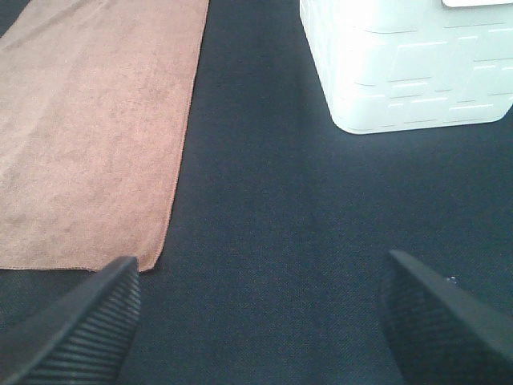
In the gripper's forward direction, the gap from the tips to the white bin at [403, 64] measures 25 centimetres.
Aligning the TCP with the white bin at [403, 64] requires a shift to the right.
